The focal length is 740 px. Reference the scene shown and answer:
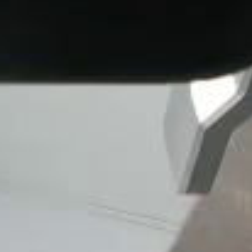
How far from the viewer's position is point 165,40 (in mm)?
100

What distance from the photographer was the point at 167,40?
3.96 inches

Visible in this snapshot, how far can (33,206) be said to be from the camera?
5.795 feet

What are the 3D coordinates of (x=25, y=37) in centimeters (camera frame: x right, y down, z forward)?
(-1.3, -1.2, 9.7)

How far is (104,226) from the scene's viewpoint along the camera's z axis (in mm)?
1700

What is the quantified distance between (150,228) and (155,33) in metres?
1.61

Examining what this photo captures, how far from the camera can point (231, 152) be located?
612mm

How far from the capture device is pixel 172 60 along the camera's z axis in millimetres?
103

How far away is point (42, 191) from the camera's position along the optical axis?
1754mm

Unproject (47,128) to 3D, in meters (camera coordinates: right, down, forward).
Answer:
(-0.171, 0.005, 1.647)

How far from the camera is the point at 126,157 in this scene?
161.2cm

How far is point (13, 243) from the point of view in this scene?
1.65 metres

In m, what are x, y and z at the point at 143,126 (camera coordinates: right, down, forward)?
(0.034, 0.000, 1.553)
